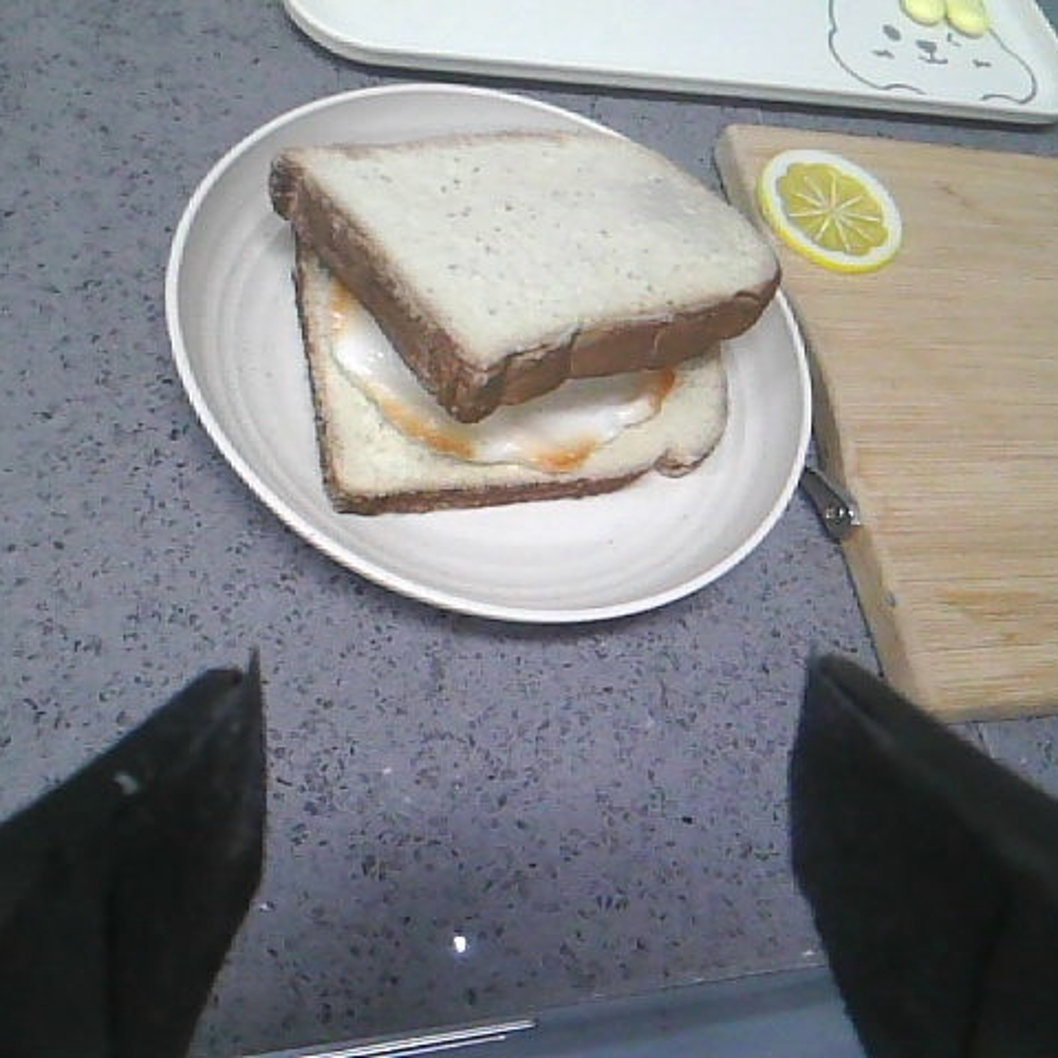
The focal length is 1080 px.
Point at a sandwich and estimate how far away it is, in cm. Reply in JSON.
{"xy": [521, 298], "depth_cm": 28.5}
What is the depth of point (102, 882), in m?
0.08
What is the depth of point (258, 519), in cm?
29.7
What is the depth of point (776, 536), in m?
0.34
